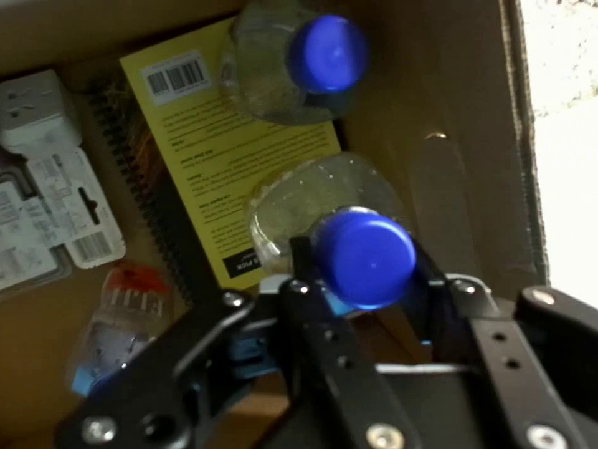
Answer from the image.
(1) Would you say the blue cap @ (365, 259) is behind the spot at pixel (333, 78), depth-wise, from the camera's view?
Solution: No.
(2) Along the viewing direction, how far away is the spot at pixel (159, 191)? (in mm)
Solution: Somewhere near 390 mm.
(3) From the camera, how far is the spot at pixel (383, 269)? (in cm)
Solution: 14.9 cm or so.
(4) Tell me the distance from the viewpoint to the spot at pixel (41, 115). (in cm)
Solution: 31.2 cm.
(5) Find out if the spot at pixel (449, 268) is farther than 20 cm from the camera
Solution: Yes.
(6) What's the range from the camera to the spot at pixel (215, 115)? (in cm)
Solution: 35.8 cm from the camera.
